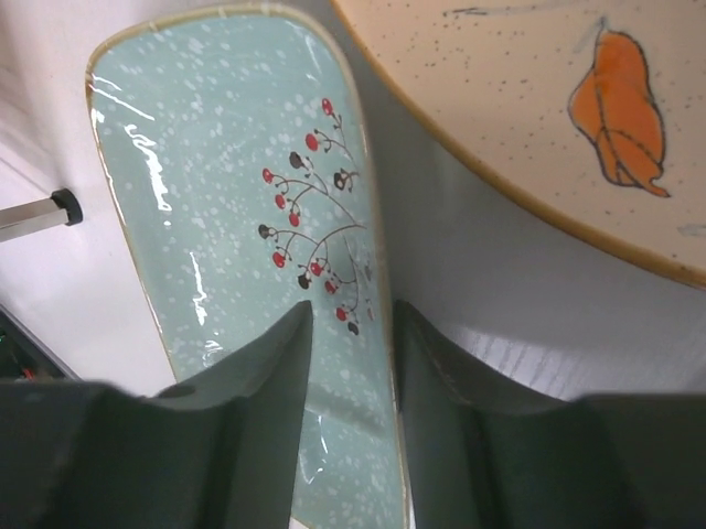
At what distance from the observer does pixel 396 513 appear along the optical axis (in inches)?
6.78

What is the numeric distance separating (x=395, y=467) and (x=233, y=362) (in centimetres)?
9.9

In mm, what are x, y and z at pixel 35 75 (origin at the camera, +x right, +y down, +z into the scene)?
(-174, -106, 233)

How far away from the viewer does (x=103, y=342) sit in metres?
0.335

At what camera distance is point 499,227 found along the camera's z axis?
0.116 meters

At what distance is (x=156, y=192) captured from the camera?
17.6cm

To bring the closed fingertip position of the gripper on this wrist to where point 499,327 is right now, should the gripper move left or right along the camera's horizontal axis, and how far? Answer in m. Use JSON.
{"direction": "right", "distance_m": 0.044}

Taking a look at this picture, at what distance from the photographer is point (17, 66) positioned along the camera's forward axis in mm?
241

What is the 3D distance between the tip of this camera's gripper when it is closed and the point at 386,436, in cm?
4.9

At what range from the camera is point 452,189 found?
120mm

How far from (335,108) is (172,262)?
0.375 feet

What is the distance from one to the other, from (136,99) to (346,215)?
0.090 m

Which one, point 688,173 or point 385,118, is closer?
point 688,173

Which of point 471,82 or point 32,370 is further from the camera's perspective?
point 32,370

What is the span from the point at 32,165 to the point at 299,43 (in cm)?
26.1

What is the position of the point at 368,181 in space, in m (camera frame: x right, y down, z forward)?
(0.004, -0.026, 0.124)

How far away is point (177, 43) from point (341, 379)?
0.418 feet

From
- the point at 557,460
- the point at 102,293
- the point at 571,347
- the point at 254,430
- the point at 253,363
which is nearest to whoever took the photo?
the point at 557,460

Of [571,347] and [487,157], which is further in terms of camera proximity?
[571,347]

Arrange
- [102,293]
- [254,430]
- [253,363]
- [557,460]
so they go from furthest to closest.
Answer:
[102,293]
[253,363]
[254,430]
[557,460]

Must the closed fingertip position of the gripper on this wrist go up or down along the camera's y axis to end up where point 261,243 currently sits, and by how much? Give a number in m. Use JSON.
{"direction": "up", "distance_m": 0.028}

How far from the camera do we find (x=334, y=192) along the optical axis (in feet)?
0.434

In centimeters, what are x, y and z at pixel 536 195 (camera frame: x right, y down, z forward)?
(3.5, -1.4, 8.2)

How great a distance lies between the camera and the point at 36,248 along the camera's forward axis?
340 millimetres

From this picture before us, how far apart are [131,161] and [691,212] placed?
0.179 metres

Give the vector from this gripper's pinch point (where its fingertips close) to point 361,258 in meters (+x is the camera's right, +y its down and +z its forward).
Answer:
(0.004, -0.021, -0.013)

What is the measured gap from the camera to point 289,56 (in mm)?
118
